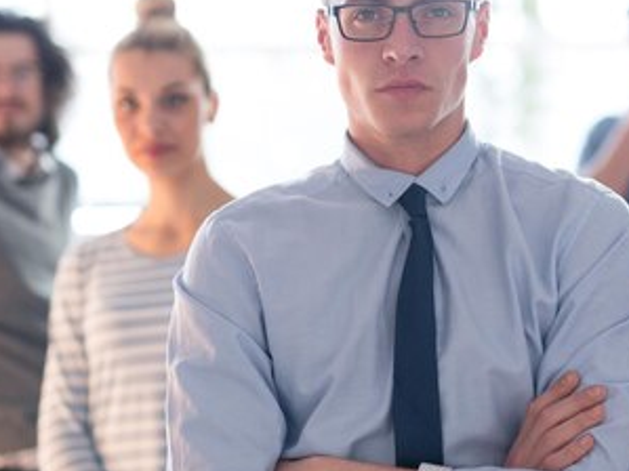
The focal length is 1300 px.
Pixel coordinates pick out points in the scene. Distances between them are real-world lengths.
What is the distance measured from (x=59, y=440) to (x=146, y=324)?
256 millimetres

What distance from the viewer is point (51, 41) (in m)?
2.97

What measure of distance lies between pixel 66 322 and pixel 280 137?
6.75 metres

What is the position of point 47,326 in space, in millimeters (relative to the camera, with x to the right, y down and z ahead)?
(-553, 189, 2732)

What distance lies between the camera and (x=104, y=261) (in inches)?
88.4

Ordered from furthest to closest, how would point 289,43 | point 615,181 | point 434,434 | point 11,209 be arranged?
1. point 289,43
2. point 615,181
3. point 11,209
4. point 434,434

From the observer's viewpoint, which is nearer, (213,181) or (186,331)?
(186,331)

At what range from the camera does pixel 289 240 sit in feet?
5.25

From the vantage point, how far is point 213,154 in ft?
29.1

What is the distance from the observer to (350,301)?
1582 millimetres

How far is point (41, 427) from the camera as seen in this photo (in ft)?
7.43

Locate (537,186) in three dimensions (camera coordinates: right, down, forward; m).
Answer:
(0.28, -0.06, 1.64)

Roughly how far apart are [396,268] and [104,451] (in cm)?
83

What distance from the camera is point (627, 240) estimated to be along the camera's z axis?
163 cm

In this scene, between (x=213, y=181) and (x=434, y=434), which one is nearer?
(x=434, y=434)

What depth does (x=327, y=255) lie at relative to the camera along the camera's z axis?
1.60 meters

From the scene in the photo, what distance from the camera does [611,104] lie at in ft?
29.8

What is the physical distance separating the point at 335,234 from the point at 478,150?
0.22 metres

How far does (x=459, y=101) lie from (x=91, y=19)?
7.22 m

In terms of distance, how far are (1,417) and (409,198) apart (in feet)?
4.49

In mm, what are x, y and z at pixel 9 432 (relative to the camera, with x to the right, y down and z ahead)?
(-616, 397, 2676)

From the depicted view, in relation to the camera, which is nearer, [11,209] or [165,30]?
[165,30]

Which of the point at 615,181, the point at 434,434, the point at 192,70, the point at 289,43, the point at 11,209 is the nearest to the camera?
the point at 434,434
